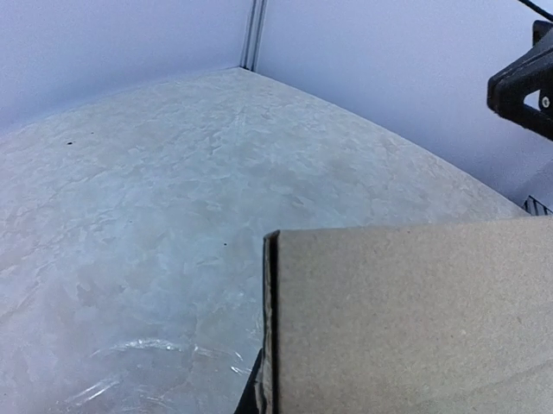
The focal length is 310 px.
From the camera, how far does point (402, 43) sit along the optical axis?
50.1 centimetres

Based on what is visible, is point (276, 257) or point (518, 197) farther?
point (518, 197)

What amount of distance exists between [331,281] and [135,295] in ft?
0.633

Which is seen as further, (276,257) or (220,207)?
(220,207)

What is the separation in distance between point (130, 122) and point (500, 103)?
430 millimetres

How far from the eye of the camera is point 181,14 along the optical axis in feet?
1.668

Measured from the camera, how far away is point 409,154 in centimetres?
46.7

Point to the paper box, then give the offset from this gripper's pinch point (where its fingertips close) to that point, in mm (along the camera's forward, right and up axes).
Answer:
(406, 320), offset (-44, 22, 30)

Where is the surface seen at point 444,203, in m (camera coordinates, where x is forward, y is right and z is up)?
(0.374, 0.228, 0.005)

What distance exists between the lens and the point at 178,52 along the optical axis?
56.2cm

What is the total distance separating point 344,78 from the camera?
61.5cm

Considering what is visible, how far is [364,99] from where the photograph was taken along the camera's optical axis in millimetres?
609

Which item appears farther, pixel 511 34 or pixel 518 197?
pixel 518 197

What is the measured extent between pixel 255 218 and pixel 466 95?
470 millimetres

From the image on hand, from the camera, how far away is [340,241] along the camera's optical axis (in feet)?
0.199

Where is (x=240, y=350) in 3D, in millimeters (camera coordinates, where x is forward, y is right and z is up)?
(188, -25, -96)

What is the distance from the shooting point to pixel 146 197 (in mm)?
284

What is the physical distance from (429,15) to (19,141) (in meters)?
0.710
